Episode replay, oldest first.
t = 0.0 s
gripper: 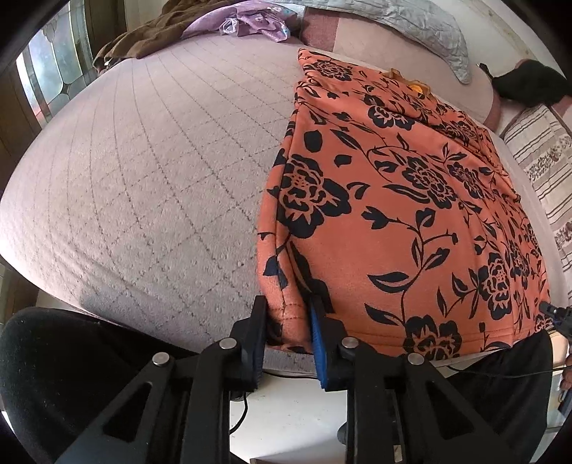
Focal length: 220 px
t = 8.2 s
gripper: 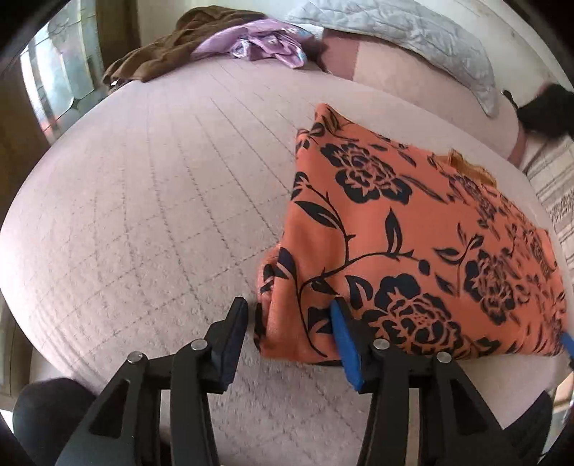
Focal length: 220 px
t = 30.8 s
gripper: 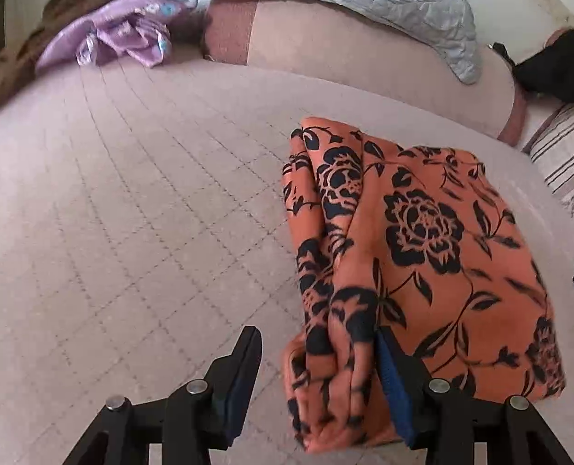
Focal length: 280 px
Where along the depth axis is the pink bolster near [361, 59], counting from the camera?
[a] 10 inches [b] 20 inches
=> b
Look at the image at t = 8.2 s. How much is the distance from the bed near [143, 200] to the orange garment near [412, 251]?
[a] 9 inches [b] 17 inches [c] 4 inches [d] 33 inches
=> a
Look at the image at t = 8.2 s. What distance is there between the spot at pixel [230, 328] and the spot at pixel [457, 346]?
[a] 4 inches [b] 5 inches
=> b
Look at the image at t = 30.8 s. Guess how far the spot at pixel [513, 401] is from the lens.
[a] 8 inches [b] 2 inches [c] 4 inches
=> b
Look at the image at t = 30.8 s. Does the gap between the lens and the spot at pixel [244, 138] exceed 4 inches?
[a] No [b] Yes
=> b
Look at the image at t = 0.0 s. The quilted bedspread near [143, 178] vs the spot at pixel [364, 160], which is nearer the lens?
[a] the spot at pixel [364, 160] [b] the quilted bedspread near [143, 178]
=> b
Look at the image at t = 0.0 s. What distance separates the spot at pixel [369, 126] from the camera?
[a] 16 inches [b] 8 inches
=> b
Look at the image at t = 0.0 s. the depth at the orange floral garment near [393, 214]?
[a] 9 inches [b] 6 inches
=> b
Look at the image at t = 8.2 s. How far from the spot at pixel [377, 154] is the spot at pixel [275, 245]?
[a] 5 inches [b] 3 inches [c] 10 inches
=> a
